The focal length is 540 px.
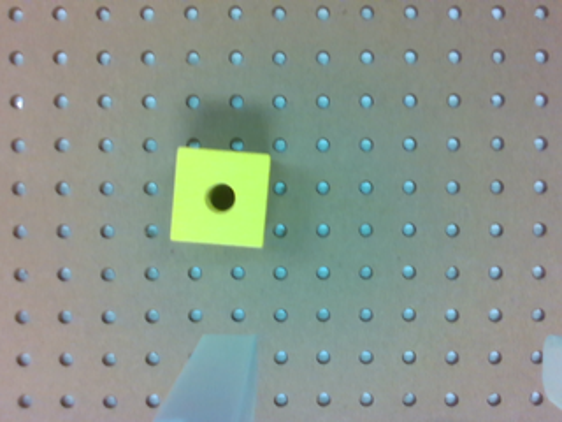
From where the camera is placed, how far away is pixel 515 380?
1.023ft

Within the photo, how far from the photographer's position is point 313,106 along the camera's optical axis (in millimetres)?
311

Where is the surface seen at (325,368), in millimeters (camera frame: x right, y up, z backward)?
(25, -91, -312)

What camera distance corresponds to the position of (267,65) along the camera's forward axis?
31.0cm

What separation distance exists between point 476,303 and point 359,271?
0.228ft

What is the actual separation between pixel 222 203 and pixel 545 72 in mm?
198

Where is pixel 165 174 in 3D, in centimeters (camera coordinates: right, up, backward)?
(-6.7, 2.0, -31.1)

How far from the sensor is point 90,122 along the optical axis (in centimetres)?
31.1

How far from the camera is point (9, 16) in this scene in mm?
311

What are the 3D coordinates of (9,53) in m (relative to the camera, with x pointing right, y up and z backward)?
(-0.156, 0.090, -0.311)

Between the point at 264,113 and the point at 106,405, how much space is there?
192mm

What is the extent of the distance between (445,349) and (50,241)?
0.773 feet

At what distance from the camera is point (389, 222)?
311 mm

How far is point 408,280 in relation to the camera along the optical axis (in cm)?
31.1

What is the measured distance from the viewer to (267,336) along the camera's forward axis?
312mm

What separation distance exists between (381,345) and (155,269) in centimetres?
13.8

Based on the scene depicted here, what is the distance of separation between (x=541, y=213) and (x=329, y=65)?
148mm

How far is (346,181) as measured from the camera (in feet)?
1.020
